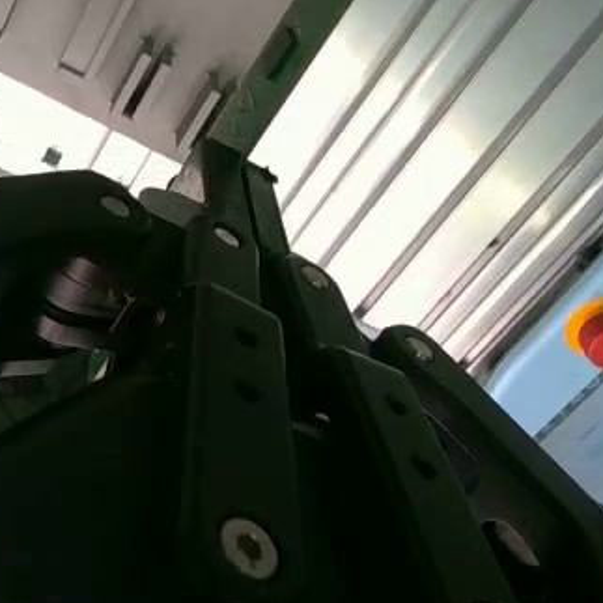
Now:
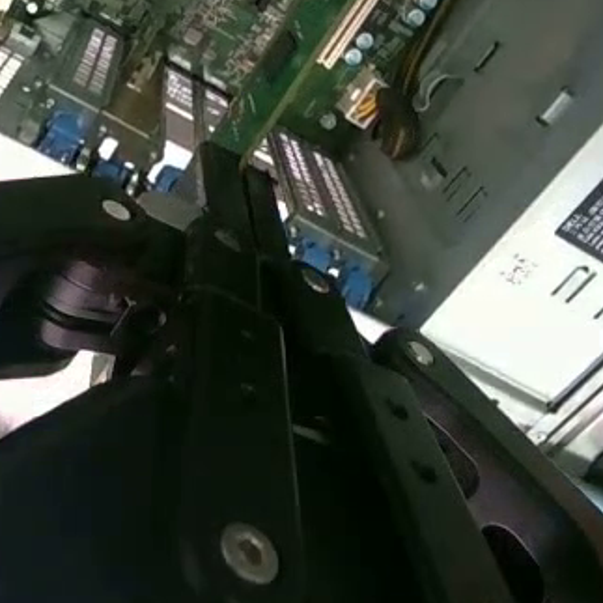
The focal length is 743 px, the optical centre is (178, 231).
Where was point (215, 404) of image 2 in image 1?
on the gripper
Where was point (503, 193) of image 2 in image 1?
out of view
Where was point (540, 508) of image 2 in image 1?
on the gripper
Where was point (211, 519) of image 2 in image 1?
on the gripper
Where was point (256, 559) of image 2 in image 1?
on the gripper
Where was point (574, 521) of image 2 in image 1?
on the gripper
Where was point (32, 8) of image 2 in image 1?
out of view
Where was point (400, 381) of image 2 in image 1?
on the gripper
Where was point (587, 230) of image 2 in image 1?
out of view
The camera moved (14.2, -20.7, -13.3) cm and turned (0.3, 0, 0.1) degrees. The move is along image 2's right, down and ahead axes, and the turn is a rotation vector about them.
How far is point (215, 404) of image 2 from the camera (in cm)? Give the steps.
Same point in image 1: it moves with the camera, so can't triangulate
Estimated depth ≈ 8.2 cm
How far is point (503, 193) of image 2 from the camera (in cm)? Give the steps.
Same point in image 1: out of view, so can't triangulate
Estimated depth ≈ 25.2 cm
